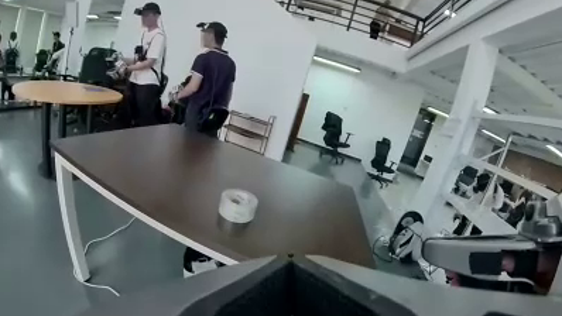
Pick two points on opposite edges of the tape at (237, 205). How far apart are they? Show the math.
Physical size ≈ 11.1 cm
Edge pixels: (219, 202), (256, 211)
Size in pixels = √((256 - 219)² + (211 - 202)²) = 38 px
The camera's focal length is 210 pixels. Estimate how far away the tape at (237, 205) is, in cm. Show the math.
Depth = focal length · physical size / size in pixels = 210 · 11.1 / 38 = 61.3 cm
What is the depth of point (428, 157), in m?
5.950
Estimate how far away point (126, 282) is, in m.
0.944
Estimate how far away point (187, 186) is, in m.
0.675
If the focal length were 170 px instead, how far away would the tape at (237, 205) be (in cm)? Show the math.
Depth = focal length · physical size / size in pixels = 170 · 11.1 / 38 = 49.7 cm
